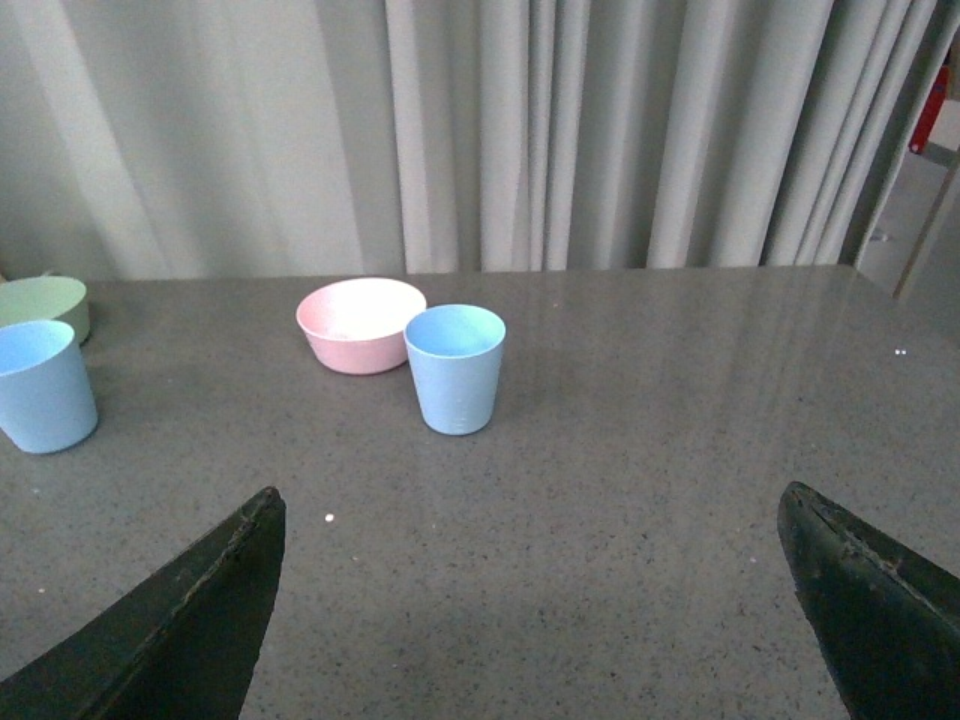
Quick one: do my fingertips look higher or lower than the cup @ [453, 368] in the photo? Lower
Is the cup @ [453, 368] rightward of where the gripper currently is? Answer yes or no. No
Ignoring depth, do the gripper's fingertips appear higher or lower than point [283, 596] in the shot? Higher
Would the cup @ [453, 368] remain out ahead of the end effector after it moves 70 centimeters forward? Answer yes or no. No
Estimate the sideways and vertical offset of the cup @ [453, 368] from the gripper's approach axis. 2.8 centimeters left / 14.4 centimeters down
